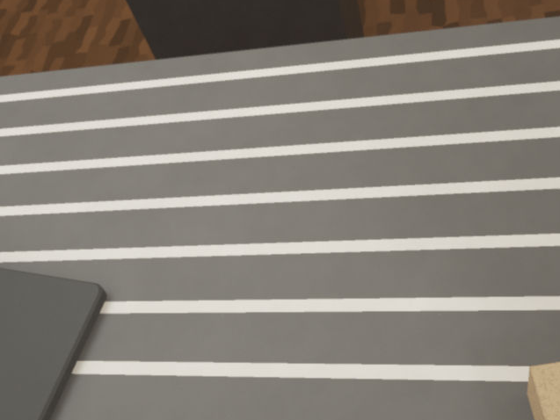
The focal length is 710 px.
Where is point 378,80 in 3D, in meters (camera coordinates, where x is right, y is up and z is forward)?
(0.086, 0.113, 0.614)

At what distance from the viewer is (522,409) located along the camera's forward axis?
42.5 centimetres

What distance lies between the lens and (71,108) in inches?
27.24

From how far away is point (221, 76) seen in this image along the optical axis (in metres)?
0.667

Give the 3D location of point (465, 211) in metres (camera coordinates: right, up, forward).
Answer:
(0.135, -0.001, 0.515)

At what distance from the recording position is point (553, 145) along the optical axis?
1.738ft

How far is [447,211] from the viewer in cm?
51.8

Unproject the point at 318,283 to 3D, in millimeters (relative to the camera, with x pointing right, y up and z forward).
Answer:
(28, -53, 509)

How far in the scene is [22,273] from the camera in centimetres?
56.6

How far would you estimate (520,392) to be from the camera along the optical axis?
0.431 metres

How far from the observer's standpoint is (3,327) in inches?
21.23

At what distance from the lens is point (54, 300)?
54.3 cm
